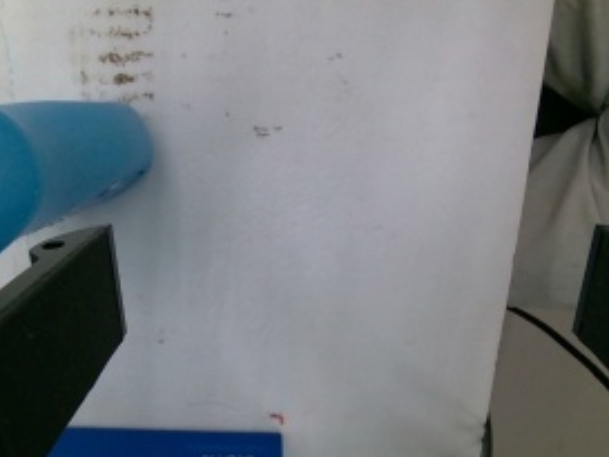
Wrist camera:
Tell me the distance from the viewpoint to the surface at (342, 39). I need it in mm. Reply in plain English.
The range from the camera to the surface at (342, 39) is 270 millimetres.
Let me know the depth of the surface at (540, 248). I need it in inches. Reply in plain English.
The surface at (540, 248) lies at roughly 17.3 inches from the camera.
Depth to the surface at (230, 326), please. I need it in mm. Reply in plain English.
Relative to the camera, the surface at (230, 326) sits at a depth of 305 millimetres.
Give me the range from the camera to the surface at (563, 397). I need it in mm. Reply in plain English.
The camera is separated from the surface at (563, 397) by 1061 millimetres.
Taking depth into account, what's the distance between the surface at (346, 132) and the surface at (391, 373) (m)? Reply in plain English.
Taking depth into account, the surface at (346, 132) and the surface at (391, 373) are 0.160 metres apart.
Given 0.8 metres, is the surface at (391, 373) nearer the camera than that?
yes
